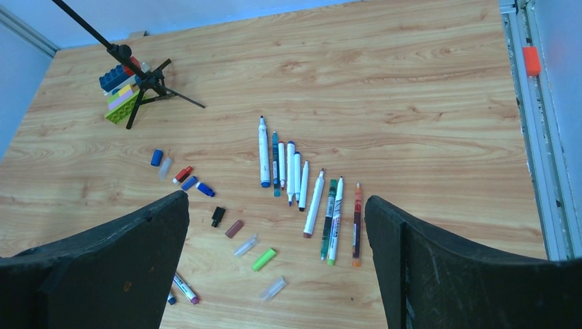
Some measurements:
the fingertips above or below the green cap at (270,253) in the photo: above
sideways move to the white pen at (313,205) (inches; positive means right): 1.7
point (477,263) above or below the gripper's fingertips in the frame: below
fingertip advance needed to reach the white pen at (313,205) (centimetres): 15.2
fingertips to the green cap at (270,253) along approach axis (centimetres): 9.3
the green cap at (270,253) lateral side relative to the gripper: left
